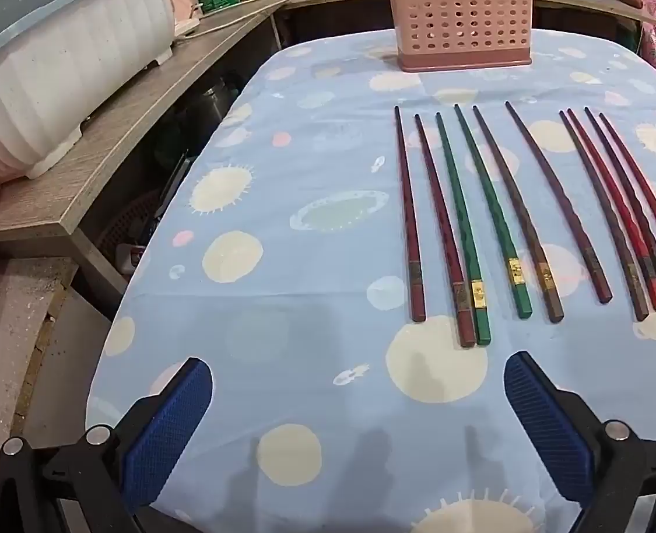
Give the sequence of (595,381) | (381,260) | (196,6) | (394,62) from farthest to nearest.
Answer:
(196,6) → (394,62) → (381,260) → (595,381)

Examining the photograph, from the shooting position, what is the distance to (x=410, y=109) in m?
0.333

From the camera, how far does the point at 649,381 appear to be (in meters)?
0.133

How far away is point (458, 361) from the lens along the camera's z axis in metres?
0.178

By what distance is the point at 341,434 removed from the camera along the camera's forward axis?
16.8 cm

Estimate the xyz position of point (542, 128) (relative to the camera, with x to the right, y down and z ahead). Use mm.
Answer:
(202, -130, 278)

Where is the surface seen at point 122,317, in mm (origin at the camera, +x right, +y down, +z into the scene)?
(-164, 42, 250)

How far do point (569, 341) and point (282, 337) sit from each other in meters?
0.169

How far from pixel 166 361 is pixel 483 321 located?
0.200 meters

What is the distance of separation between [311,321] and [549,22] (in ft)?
3.498

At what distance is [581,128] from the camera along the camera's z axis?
0.876 ft

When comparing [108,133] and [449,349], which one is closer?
[449,349]

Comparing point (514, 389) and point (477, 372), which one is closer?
point (514, 389)

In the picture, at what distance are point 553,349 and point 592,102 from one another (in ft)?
1.031

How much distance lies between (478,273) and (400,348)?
0.066 metres

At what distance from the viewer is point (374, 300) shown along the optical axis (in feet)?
0.701

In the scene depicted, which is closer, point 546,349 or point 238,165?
point 546,349

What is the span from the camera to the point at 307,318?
0.709ft

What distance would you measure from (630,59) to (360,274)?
1.987ft

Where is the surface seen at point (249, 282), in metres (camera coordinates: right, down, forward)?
(-0.054, 0.011, 0.243)

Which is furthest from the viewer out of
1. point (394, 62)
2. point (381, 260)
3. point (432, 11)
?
point (394, 62)

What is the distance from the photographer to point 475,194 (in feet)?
0.810

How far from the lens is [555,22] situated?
0.683 meters
